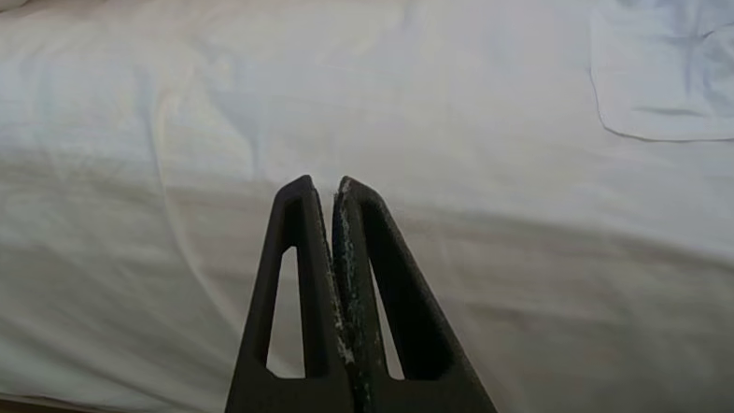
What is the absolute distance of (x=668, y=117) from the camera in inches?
16.40

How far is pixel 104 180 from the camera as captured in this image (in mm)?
374

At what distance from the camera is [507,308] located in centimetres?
38.2

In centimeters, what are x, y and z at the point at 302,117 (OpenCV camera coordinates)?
(-4.4, -5.8, 39.6)

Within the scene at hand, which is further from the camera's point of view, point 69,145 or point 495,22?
point 495,22

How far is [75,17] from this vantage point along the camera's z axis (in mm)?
490

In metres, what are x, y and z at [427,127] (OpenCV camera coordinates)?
(0.036, -0.050, 0.393)

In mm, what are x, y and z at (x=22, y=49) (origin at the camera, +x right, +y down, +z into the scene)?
(-261, -120, 431)

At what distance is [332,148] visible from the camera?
0.38m

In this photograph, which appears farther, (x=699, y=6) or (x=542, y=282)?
(x=699, y=6)

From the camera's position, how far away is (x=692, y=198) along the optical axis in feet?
1.25

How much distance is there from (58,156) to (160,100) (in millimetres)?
77

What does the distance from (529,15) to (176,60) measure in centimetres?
30.1

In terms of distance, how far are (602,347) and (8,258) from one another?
39.8cm

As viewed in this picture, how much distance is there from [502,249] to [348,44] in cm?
20.9

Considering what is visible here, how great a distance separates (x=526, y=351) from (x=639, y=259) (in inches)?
3.42

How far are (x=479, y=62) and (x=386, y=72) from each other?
7.1 centimetres

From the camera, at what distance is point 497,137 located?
0.39 metres

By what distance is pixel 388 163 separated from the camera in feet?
1.23

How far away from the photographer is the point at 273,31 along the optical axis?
49.2cm
